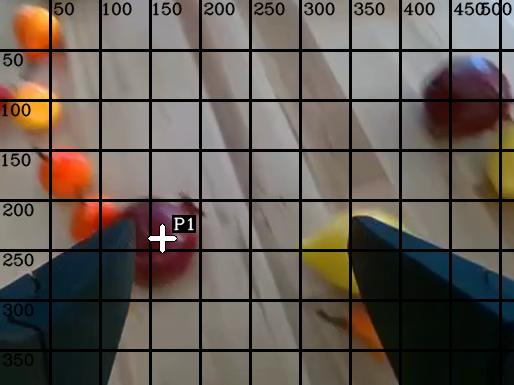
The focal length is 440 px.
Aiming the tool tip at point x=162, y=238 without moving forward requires 3.5cm to the left and 6.1cm down.
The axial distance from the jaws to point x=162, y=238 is 9.9cm.
